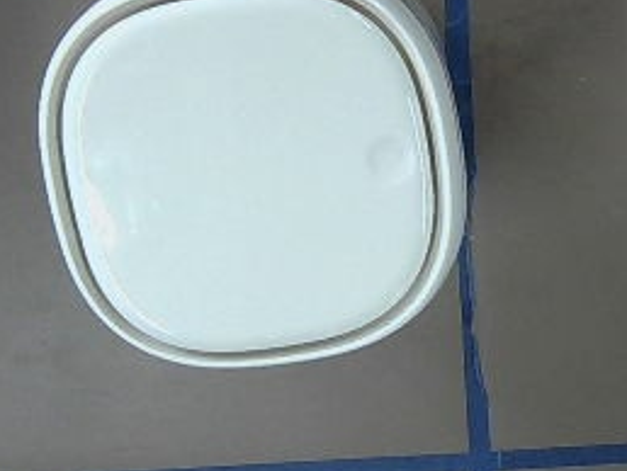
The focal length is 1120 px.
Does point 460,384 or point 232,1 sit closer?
point 232,1

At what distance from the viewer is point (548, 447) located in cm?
51.8

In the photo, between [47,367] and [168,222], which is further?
[47,367]

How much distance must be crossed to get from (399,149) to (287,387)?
20.7 cm

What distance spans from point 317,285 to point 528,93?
0.527 ft

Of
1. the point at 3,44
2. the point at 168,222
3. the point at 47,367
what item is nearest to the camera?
the point at 168,222

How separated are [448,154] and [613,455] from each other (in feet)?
0.756

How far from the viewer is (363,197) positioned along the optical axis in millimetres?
352

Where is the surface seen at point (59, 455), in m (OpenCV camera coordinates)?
(-0.116, 0.101, 0.549)

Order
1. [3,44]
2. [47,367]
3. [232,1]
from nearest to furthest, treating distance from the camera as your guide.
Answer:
[232,1] < [3,44] < [47,367]

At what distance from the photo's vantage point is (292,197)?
354mm

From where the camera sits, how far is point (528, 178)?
0.482 meters

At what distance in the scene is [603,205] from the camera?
481 millimetres

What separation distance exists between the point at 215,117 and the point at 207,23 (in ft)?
0.096

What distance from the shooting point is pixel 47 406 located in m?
0.543

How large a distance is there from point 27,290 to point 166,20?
221 mm

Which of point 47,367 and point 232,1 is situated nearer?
point 232,1

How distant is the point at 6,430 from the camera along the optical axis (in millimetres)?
548

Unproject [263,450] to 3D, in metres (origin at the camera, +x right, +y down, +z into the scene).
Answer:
(-0.022, 0.099, 0.536)

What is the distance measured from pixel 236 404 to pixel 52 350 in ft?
0.285

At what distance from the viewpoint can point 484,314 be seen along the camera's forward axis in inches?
19.80

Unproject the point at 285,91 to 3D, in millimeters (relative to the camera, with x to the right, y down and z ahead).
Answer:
(-8, -44, 344)

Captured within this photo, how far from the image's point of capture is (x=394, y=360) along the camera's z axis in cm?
51.4
